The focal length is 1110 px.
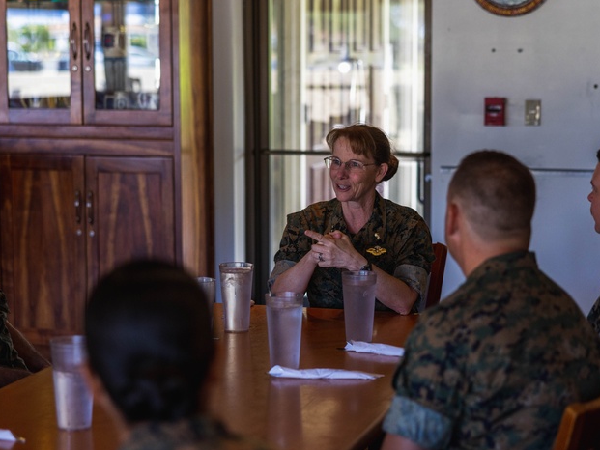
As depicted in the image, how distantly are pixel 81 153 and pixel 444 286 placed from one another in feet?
6.19

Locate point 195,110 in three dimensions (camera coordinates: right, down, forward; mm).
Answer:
(-508, -558, 5389)

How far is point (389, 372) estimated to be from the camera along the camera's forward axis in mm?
2480

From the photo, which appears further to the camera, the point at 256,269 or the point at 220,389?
the point at 256,269

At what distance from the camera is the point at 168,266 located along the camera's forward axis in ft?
4.36

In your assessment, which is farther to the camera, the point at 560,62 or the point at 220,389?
the point at 560,62

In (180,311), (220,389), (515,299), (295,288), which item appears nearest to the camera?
(180,311)

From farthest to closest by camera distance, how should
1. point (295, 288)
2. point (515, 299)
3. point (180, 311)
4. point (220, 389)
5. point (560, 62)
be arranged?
point (560, 62), point (295, 288), point (220, 389), point (515, 299), point (180, 311)

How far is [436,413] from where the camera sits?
1854mm

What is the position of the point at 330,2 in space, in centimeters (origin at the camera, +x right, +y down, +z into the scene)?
(16, -116, 577)

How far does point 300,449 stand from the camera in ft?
6.33

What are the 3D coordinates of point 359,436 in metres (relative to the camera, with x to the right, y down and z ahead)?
(0.11, 0.39, 2.02)

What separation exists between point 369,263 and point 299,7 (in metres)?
2.94

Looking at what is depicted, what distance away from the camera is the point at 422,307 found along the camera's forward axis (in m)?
3.49

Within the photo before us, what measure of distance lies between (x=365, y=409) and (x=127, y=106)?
3.39 metres

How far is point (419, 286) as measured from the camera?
3.30 m

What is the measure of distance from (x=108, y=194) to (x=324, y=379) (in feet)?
10.3

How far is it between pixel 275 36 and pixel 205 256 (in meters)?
1.26

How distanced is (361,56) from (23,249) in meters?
2.00

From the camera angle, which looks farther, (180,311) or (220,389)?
(220,389)

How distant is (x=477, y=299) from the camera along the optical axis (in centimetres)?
191

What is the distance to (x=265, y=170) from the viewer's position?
5.87 m

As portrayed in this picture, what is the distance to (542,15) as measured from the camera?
5.15 metres
